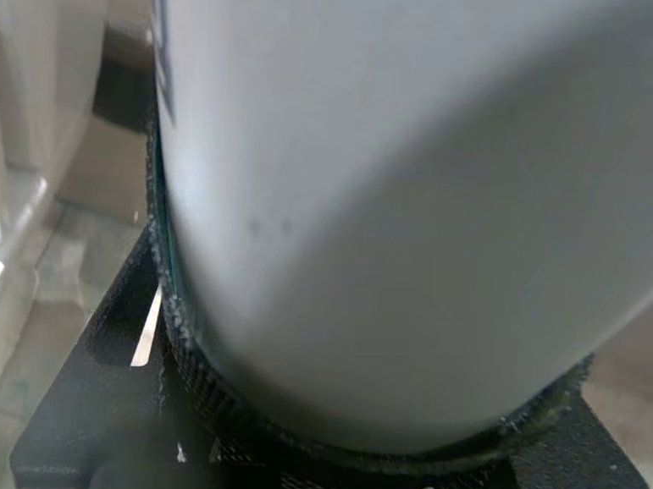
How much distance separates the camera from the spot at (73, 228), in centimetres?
94.2cm.
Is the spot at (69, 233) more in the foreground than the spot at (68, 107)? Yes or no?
No.
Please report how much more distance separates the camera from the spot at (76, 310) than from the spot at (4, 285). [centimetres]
43.4cm.
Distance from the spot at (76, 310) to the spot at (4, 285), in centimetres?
46.4cm.
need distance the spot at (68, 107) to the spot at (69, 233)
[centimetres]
53.8cm.
